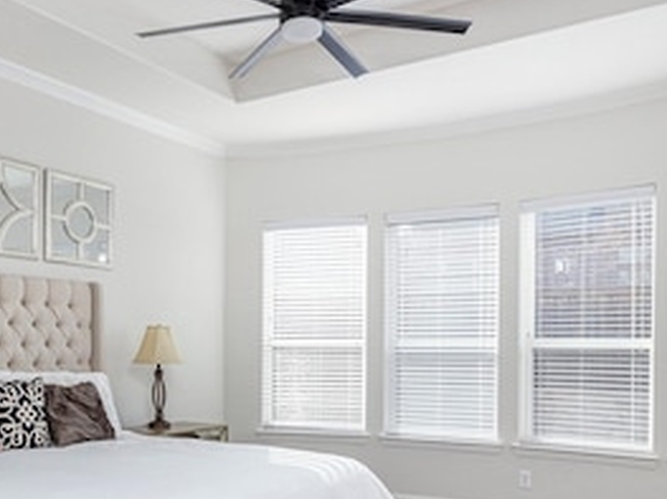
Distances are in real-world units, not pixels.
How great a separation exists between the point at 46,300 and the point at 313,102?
212 cm

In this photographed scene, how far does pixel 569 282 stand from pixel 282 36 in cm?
287

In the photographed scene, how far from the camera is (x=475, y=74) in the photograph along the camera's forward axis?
4.57m

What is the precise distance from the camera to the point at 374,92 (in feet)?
15.8

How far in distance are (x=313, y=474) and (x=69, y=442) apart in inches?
54.5

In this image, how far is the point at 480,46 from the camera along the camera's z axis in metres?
4.18

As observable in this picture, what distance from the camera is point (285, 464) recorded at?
3.05 meters

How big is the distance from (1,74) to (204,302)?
7.72 feet

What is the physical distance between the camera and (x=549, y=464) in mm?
5007

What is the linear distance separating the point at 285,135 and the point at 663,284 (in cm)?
278

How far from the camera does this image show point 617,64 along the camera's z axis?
4.54m

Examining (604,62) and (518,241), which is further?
(518,241)

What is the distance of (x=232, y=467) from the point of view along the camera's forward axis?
2.91 m

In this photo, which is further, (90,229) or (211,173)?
(211,173)

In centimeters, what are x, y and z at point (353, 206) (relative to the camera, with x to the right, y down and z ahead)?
(12, -30, 585)

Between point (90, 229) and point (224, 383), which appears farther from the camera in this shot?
point (224, 383)

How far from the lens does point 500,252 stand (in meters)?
5.34

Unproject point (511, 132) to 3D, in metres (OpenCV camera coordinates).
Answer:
(1.15, -0.74, 5.40)

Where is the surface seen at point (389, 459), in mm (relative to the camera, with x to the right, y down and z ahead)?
(406, 1605, 5510)

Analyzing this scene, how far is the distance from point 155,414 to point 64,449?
172 centimetres

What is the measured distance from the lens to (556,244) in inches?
206
